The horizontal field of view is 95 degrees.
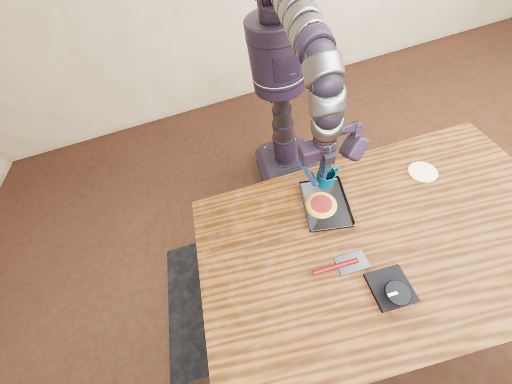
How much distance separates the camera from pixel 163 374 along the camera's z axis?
1.340 meters

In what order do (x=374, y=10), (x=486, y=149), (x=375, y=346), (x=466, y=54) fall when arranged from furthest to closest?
(x=466, y=54)
(x=374, y=10)
(x=486, y=149)
(x=375, y=346)

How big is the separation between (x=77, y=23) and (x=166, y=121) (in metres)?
1.034

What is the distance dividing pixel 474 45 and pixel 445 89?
0.873 m

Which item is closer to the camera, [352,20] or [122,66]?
[122,66]

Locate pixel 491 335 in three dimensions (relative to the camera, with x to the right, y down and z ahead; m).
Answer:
(0.609, 0.371, 0.605)

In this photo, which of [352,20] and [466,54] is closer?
[352,20]

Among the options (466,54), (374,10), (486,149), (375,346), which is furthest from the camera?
(466,54)

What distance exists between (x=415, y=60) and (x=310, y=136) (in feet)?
5.189

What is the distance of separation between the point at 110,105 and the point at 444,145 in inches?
110.32

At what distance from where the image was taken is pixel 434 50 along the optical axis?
259.3 cm

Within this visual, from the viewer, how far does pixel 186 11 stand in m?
1.953

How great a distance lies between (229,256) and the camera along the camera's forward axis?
0.828 metres

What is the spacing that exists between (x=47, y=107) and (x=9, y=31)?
2.168 feet

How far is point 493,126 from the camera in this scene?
1.922 metres

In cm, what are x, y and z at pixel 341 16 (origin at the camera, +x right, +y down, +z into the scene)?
(83.0, -170.4, 227.0)

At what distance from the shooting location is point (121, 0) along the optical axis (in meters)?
1.804

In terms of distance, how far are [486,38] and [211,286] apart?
3.794 metres

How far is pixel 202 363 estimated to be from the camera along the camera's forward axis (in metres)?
1.319

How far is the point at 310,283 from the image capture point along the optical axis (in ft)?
2.424

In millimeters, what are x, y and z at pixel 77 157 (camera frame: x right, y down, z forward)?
(-1930, -373, 2528)

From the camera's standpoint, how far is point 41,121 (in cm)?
238.8

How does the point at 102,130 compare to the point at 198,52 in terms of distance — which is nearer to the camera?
the point at 198,52
